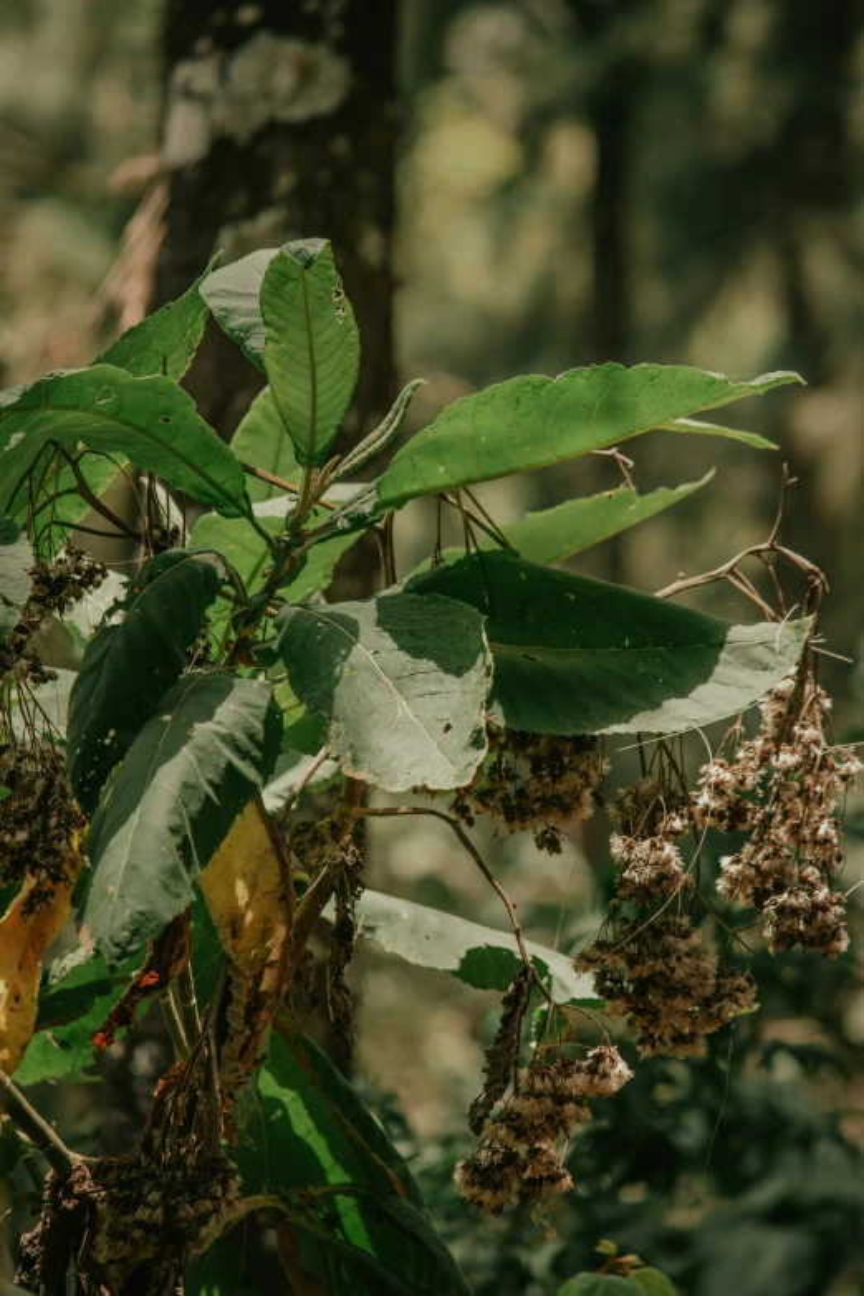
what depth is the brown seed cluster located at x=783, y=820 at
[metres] 0.754 metres, roughly.
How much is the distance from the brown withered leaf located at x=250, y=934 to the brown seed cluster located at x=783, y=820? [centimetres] Just about 20.8 centimetres.
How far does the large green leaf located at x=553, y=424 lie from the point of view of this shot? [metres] About 0.747 metres from the camera.
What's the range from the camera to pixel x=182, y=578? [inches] Roughly 28.5 inches from the viewpoint.
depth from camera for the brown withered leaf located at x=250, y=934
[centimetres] Its depth is about 72.9 centimetres.
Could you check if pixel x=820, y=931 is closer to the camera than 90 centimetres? yes
